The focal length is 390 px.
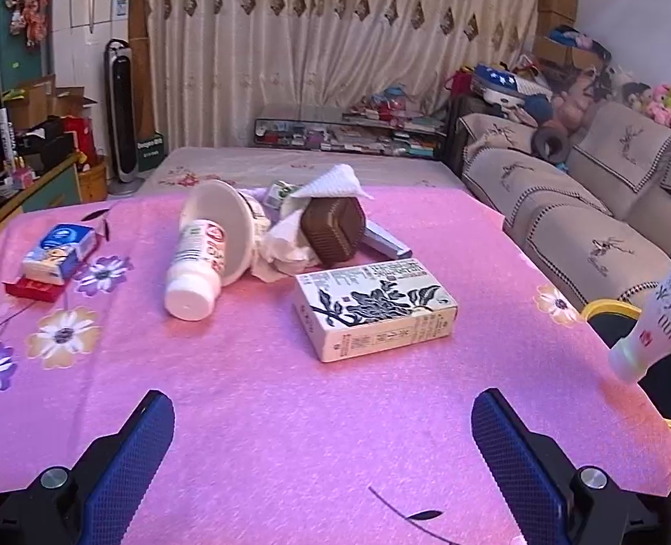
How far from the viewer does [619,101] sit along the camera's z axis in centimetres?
166.3

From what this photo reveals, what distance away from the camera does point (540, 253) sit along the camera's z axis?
54.18 inches

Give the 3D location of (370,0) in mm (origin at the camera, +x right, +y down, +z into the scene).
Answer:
(259, -1877, 2223)

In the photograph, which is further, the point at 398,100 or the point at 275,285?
the point at 398,100

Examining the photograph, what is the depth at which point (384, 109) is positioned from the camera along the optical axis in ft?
8.468

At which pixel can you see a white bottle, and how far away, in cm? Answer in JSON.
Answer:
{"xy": [195, 274], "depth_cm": 28.7}

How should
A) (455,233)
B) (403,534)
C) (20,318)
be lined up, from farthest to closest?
(455,233), (20,318), (403,534)

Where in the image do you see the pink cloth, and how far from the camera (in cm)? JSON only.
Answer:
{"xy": [296, 445], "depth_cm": 22.1}

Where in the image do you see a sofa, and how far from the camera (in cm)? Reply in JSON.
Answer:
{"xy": [608, 216], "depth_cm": 140.6}

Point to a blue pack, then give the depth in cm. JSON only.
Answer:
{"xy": [58, 251], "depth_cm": 31.0}

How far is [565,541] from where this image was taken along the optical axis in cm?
5.2

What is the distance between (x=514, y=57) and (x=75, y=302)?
308.4 centimetres

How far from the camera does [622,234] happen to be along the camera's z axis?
120.2 cm

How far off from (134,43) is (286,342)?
2.667 metres

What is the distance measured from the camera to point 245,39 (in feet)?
7.662

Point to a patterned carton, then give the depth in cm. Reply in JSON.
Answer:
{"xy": [376, 312], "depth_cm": 28.5}

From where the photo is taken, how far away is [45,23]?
4.721 ft

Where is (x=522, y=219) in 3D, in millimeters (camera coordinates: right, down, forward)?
(794, -231, 1520)

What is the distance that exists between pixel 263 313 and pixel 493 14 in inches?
117.20

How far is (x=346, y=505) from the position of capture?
191 millimetres

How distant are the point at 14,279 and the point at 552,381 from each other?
52.0 cm

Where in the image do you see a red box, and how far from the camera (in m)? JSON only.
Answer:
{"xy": [32, 290], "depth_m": 0.287}

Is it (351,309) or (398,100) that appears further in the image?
(398,100)
